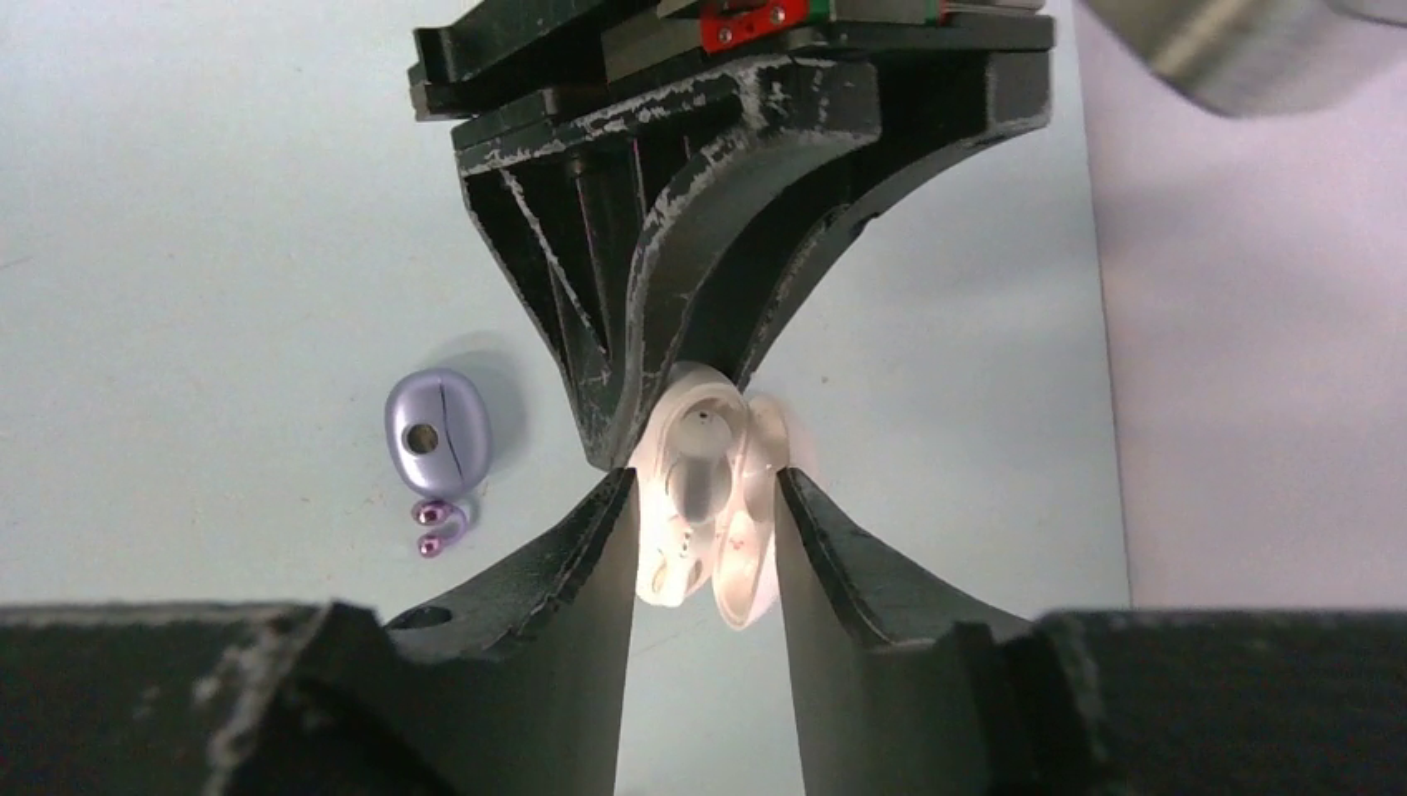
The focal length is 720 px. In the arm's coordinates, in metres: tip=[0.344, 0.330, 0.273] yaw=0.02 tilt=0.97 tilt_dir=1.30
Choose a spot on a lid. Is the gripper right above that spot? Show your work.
Lid: pixel (755, 514)
Going straight down, the gripper lands at: (681, 477)
Error right in the picture ≈ 0.018 m
Error up in the picture ≈ -0.009 m
Picture right, in the arm's axes = (cos(yaw), sin(yaw)) = (cos(0.02), sin(0.02)) = (1.000, 0.020)
Picture up, in the arm's axes = (-sin(yaw), cos(yaw)) = (-0.020, 1.000)
Move = error right × picture right + error up × picture up = 0.018 × (1.000, 0.020) + (-0.009) × (-0.020, 1.000) = (0.018, -0.009) m
Target = tip + move = (0.344, 0.330) + (0.018, -0.009) = (0.362, 0.321) m
Distance to move = √(0.018² + (-0.009)²) = 0.02012 m
Lined up (within 0.02 m)? 0.02012 ≥ 0.02, so no
